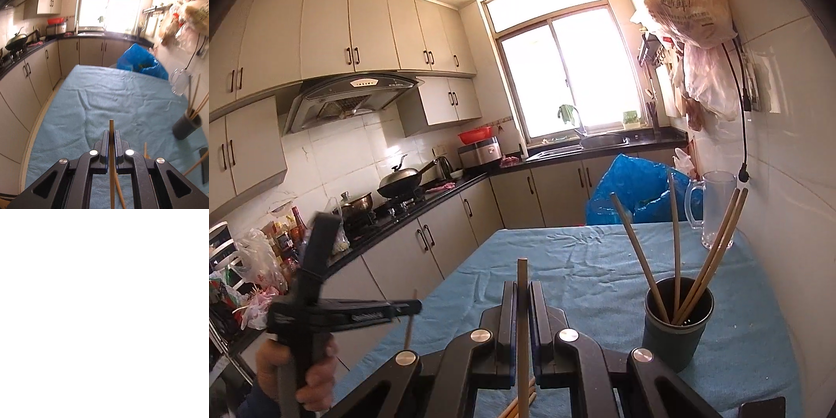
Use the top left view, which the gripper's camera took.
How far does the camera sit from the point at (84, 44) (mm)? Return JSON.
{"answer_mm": 1241}
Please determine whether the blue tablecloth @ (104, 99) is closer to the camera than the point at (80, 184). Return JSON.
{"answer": false}
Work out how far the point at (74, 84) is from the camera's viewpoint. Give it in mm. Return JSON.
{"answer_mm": 420}
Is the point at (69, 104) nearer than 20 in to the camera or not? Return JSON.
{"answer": true}
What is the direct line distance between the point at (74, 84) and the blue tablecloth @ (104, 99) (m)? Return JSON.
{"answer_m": 0.16}
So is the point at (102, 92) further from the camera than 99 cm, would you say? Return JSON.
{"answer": false}
